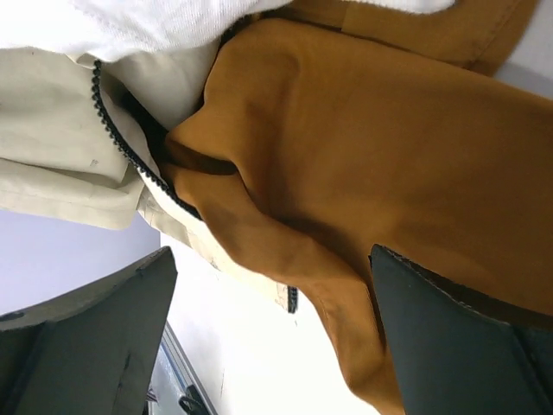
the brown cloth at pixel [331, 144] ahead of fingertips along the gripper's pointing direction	1.9in
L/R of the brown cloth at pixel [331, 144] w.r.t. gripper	right
